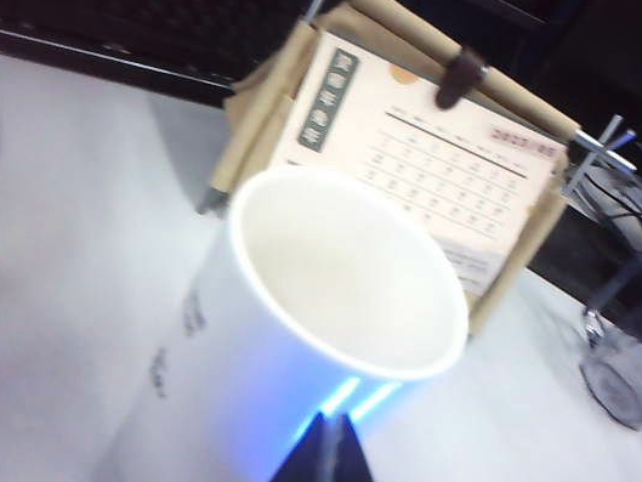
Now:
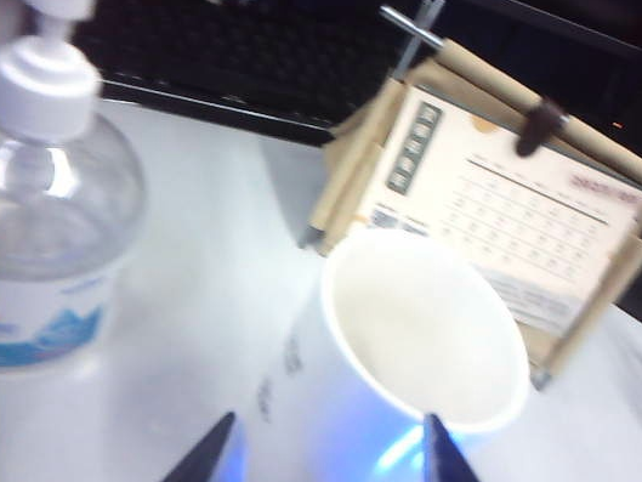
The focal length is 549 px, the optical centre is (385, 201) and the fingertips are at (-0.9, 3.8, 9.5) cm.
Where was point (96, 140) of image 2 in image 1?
out of view
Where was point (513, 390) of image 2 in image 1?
[454, 333]
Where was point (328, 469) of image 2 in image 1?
[239, 442]
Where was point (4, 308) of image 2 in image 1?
out of view
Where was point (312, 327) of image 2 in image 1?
[218, 273]
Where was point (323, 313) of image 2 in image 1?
[233, 255]
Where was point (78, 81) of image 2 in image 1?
out of view
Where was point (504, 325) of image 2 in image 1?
[440, 268]
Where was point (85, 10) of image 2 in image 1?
out of view
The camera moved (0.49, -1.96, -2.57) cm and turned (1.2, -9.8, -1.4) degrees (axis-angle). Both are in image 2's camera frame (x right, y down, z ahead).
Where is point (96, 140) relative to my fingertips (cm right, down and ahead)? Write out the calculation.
Same point in image 1: out of view, so can't triangulate
Depth by eye ≈ 21.2 cm
Right of the camera = (x − centre x) × depth / focal length = (96 − 385) × 21.2 / 549 = -11.2 cm
Down from the camera = (y − centre y) × depth / focal length = (140 − 201) × 21.2 / 549 = -2.4 cm
From the fingertips = (right, down, depth) − fingertips = (-11.2, -2.4, 21.2) − (-0.9, 3.8, 9.5) = (-10.3, -6.2, 11.7) cm
Between the fingers? no
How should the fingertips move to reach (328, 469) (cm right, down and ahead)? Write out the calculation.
Same point in image 1: (239, 442)
Lens distortion: small
Without the rotation = (239, 442) rotated by (-1.2, 9.8, 1.4) degrees = (329, 446)
Parallax in y = 446 − 469 = -23 px
Pixels from centre = 446 − 201 = 245 px
Depth = (focal length × move down − pixels from centre × move ahead) / parallax = (549 × (-1.96) − 245 × (-2.57)) / (-23) = (-1076.04 − (-629.65)) / (-23) = -446.39 / (-23) = 19.4 cm
Right of the camera = (x − centre x) × depth / focal length = (328 − 385) × 19.4 / 549 = -2.0 cm
Down from the camera = (y − centre y) × depth / focal length = (469 − 201) × 19.4 / 549 = 9.5 cm
From the fingertips = (right, down, depth) − fingertips = (-2.0, 9.5, 19.4) − (-0.9, 3.8, 9.5) = (-1.1, 5.7, 9.9) cm
Between the fingers? no
